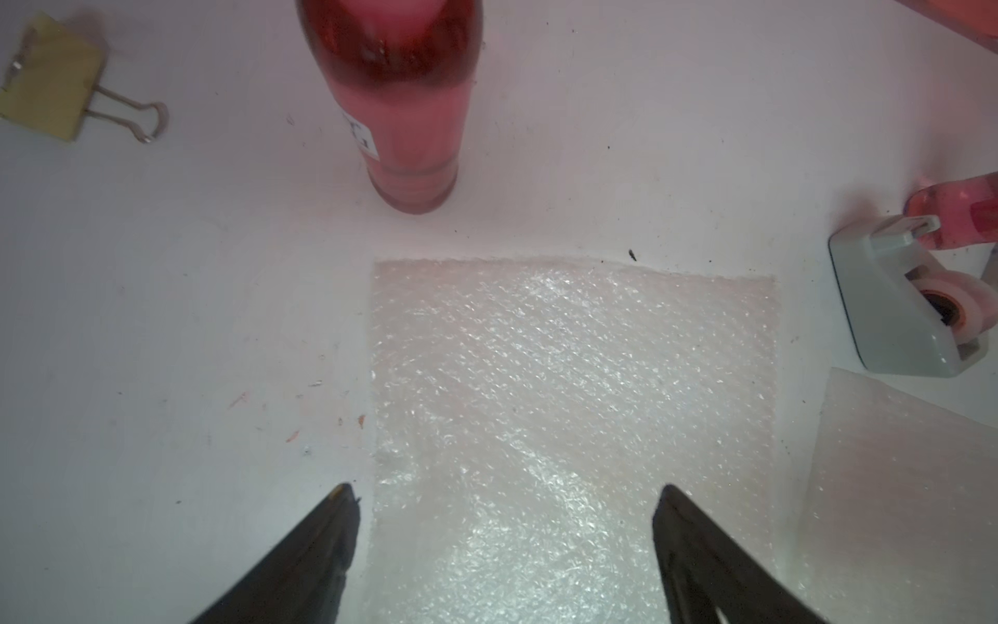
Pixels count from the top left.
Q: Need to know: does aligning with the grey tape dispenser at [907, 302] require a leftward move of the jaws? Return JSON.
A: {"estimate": false}
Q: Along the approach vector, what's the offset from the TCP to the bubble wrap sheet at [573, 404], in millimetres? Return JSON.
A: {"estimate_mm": 127}
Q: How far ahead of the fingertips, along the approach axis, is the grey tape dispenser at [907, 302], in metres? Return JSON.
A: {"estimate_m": 0.176}
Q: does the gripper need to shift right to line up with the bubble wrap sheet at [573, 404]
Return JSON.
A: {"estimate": true}
